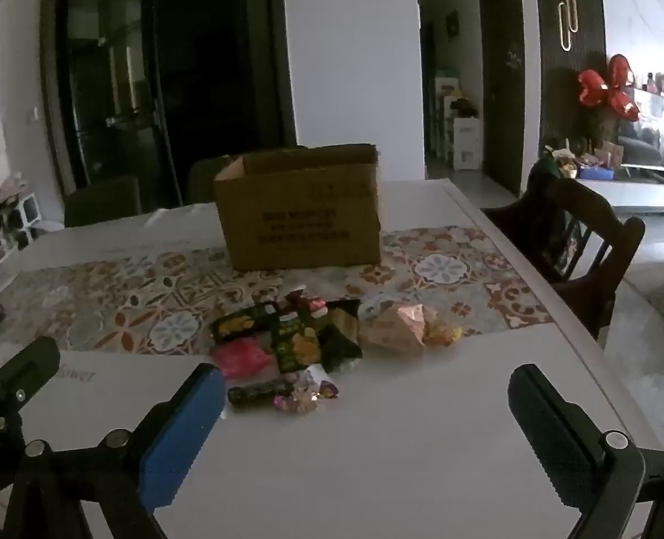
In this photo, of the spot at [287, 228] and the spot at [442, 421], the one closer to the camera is the spot at [442, 421].
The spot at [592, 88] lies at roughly 1719mm from the camera.
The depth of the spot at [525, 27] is 1859mm.
